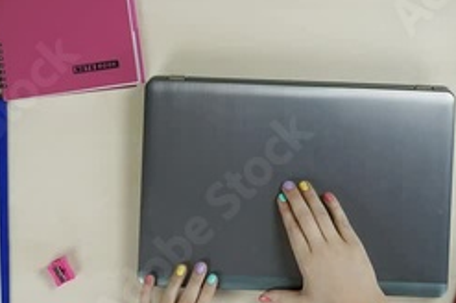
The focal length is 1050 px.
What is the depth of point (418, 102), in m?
1.218
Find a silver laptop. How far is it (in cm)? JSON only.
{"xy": [294, 141], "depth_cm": 122.2}
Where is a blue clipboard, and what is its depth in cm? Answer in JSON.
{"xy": [0, 167], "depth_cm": 127.2}
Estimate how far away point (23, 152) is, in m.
1.277
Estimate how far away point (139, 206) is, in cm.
127.2
